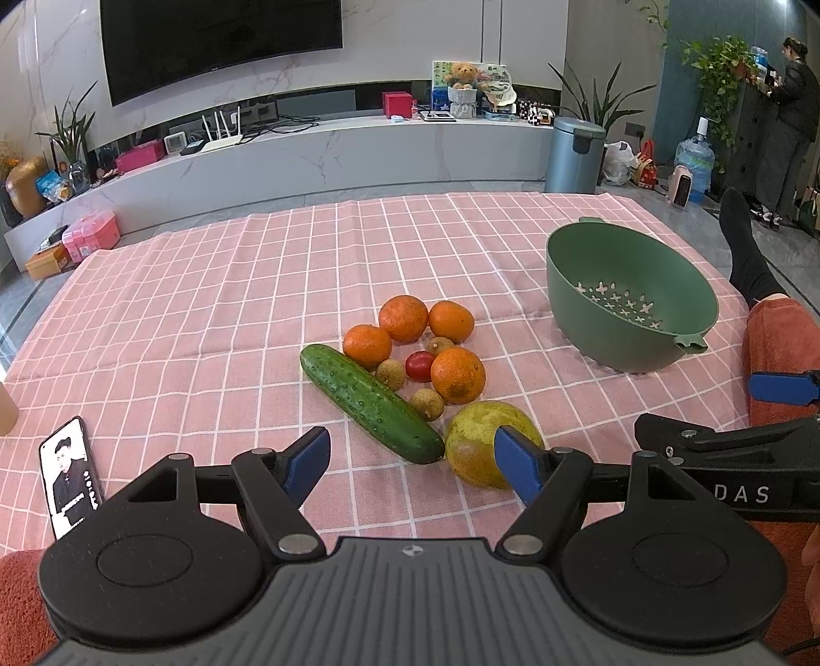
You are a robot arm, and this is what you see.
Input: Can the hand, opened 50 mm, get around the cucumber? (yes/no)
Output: Yes
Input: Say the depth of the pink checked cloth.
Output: 457 mm
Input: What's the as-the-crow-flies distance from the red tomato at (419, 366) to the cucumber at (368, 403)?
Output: 66 mm
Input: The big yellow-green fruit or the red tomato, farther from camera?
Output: The red tomato
